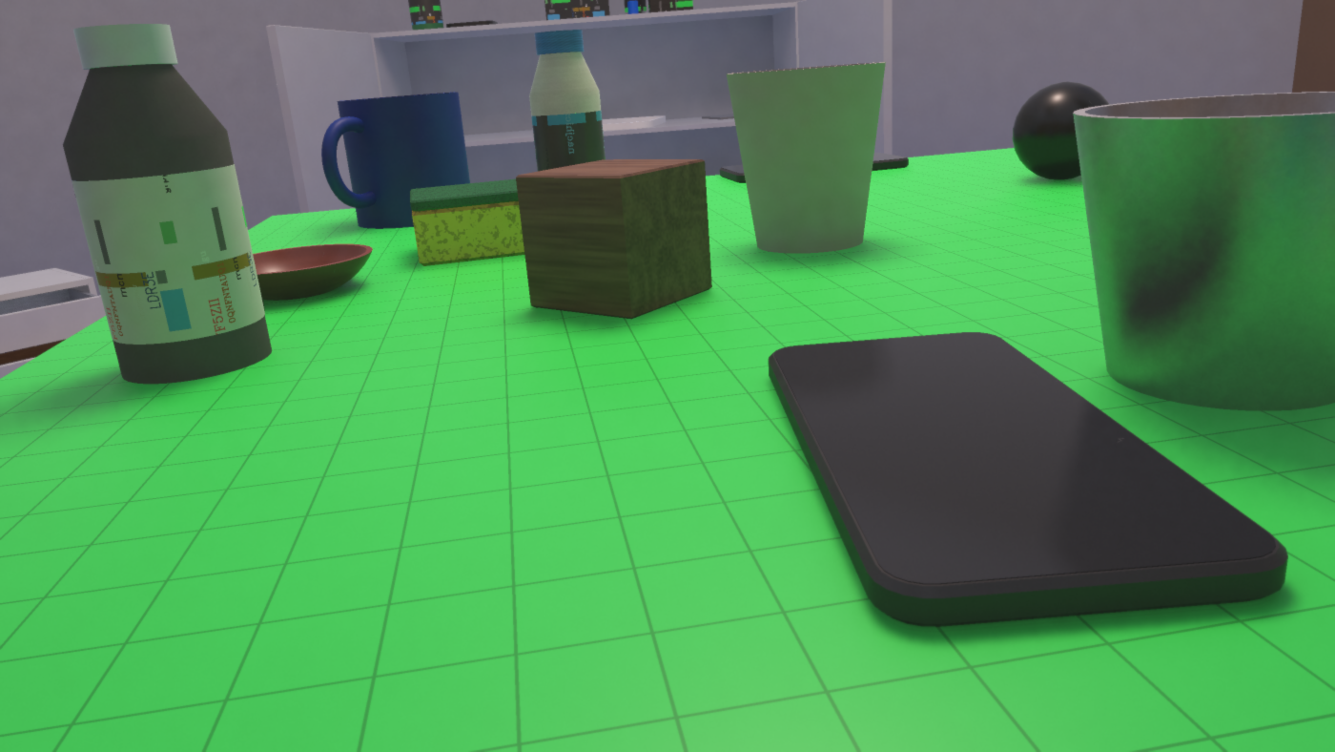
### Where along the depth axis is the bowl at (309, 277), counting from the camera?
Looks like 18.1 inches.

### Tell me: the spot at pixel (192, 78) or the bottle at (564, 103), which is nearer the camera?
It looks like the bottle at (564, 103) is nearer.

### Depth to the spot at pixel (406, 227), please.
Roughly 27.3 inches from the viewpoint.

